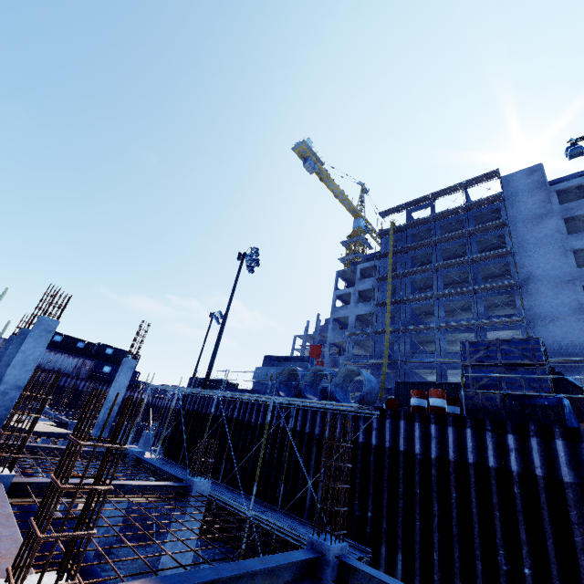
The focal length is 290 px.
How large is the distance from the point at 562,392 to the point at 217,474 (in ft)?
49.8

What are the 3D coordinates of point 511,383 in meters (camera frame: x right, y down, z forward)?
(6.90, 2.89, 9.19)

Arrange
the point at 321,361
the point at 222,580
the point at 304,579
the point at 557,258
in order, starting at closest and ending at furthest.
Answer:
the point at 222,580
the point at 304,579
the point at 557,258
the point at 321,361

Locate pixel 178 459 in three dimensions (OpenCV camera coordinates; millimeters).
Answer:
(-6675, 9838, 17156)

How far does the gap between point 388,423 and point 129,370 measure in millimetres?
14578

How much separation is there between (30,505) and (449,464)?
1435 centimetres

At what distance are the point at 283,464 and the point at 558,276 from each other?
32.6 meters

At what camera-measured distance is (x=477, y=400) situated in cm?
952

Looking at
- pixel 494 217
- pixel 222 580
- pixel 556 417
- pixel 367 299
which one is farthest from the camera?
pixel 367 299

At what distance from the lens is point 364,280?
44.7 m

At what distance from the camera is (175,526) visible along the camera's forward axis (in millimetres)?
8562

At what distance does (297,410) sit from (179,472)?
7.14m

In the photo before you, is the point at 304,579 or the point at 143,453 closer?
the point at 304,579

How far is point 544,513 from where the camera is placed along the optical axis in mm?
6980

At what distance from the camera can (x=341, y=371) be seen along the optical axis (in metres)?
13.1

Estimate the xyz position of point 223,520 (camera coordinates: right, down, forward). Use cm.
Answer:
(-307, 1019, 1302)

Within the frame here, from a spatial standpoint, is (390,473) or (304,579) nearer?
(304,579)

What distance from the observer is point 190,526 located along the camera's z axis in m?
8.54

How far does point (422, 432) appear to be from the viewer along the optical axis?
9484 mm

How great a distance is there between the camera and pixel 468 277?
37.3 metres

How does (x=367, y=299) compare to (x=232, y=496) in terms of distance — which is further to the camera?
(x=367, y=299)

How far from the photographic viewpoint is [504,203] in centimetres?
3384

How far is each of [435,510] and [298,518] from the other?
4.96m
